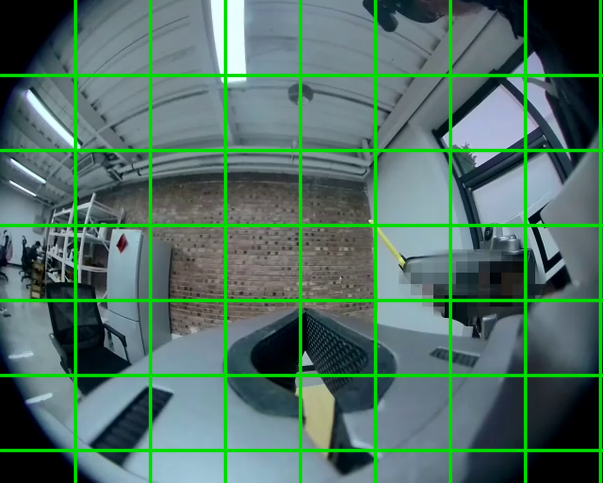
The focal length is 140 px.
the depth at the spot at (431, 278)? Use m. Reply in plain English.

I'd say 0.11 meters.

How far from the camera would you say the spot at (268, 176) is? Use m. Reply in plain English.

1.78 meters from the camera.

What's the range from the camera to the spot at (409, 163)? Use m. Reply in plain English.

It's roughly 1.17 meters from the lens.

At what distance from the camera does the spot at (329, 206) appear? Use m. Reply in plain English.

Somewhere near 1.83 meters.

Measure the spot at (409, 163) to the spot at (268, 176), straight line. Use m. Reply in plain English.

Roughly 1.67 meters.

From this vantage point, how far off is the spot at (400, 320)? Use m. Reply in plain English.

The depth is 1.23 meters.

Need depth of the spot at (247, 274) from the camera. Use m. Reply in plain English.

That's 1.49 meters.

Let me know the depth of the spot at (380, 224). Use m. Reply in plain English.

That's 1.71 meters.

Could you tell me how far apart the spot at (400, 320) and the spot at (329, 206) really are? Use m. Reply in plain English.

My estimate is 1.60 meters.

